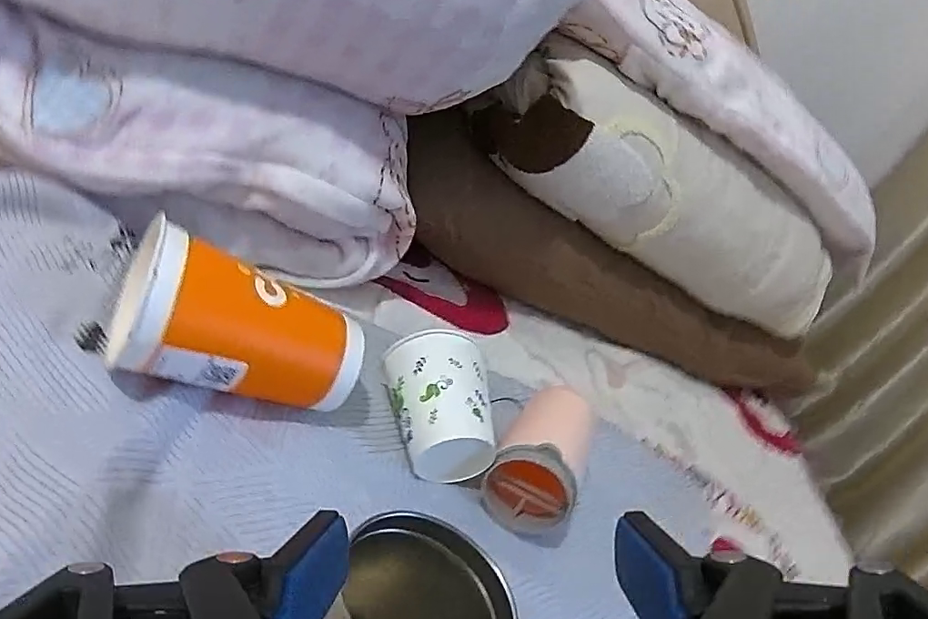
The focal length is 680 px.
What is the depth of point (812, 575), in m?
0.707
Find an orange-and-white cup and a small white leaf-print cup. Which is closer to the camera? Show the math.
Orange-and-white cup: pixel (196, 315), depth ~ 32.0 cm
Small white leaf-print cup: pixel (438, 398), depth ~ 41.5 cm
Depths: 32.0 < 41.5
Closer to the camera: orange-and-white cup
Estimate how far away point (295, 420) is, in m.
0.398
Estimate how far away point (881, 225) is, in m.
1.230
